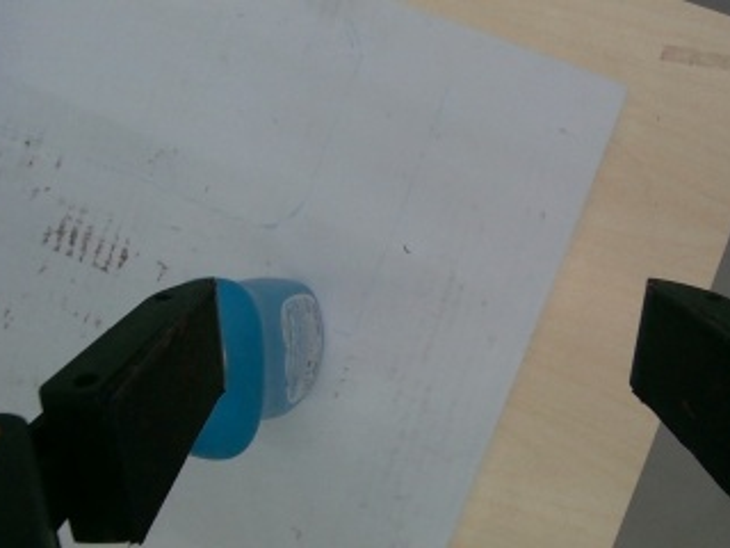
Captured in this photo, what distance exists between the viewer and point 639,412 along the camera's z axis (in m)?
0.360

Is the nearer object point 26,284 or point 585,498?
point 585,498

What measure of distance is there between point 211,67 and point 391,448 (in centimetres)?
32.8

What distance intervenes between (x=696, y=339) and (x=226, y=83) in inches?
15.36

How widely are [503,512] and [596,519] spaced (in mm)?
69

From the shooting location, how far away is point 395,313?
0.373 m

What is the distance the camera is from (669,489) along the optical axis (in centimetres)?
95.8

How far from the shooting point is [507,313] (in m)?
0.366

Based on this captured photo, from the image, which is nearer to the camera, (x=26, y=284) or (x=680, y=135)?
(x=680, y=135)

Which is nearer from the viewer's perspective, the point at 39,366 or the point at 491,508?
the point at 491,508

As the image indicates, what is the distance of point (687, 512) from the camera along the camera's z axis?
0.955 metres

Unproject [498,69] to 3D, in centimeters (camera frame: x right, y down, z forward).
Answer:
(10.3, -15.7, 37.6)

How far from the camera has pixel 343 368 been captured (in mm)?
375

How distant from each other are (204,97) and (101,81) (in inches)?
3.44

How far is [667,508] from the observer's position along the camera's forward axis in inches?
37.73

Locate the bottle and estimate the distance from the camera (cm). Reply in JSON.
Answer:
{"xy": [268, 357], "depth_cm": 24.0}

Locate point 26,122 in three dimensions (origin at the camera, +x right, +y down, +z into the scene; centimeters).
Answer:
(-27.5, -12.3, 40.8)

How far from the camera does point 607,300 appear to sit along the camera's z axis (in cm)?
36.5
